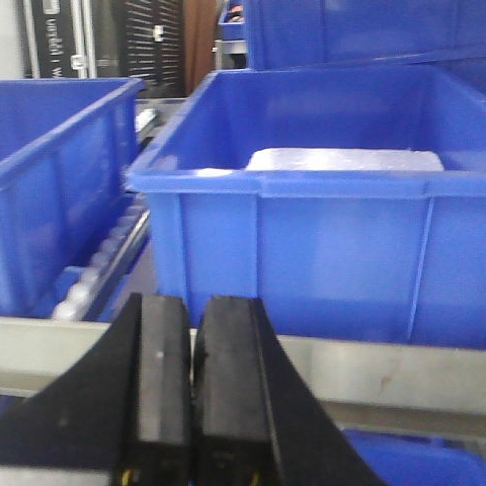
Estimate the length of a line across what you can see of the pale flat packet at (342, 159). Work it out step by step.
Physical span ≈ 27.0 cm
Opposite edges: (250, 159), (439, 160)
Span in the image = sqrt((439 - 250)^2 + (160 - 159)^2) = 189 px
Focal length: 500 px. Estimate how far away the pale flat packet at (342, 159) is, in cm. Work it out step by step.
Distance from the camera = focal length * physical span / span in the image = 500 * 27.0 / 189 = 71.4 cm
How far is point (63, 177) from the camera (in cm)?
60.7
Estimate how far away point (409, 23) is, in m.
0.787
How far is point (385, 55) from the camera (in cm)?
81.6
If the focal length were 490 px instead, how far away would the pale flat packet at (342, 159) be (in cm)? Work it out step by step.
Distance from the camera = focal length * physical span / span in the image = 490 * 27.0 / 189 = 70.0 cm
